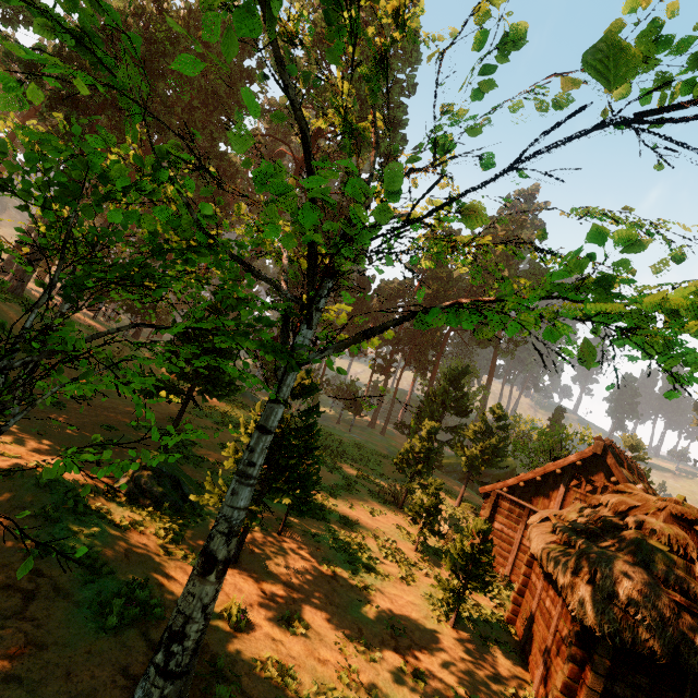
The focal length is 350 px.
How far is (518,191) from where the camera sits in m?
69.9

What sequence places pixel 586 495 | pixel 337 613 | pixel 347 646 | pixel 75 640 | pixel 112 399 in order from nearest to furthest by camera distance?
pixel 75 640 → pixel 347 646 → pixel 337 613 → pixel 586 495 → pixel 112 399

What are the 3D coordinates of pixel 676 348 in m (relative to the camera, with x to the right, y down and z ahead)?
(4.19, -0.01, 4.46)

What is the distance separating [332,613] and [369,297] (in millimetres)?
9596

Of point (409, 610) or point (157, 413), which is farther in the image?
point (157, 413)

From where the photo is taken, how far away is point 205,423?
24312 mm

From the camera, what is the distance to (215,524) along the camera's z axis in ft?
19.2

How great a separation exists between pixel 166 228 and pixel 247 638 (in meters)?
8.98

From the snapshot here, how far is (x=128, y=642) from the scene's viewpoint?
6.51 m

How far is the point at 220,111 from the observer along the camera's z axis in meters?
35.6

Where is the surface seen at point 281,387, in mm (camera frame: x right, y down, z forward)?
(-1176, 679, 6117)

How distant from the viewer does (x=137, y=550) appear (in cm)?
909

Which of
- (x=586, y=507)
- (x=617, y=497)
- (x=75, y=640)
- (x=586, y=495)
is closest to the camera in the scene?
(x=75, y=640)

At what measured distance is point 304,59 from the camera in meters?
35.6

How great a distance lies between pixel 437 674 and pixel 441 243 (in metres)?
11.7

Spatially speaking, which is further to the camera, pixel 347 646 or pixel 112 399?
pixel 112 399

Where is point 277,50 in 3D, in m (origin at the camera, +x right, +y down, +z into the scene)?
(-0.77, -3.21, 3.75)

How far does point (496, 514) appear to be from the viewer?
18547 millimetres

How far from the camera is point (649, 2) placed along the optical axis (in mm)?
3877

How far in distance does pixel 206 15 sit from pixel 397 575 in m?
16.7

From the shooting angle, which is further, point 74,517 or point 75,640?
point 74,517

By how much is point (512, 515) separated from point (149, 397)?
18.3m

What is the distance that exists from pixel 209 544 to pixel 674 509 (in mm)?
11600
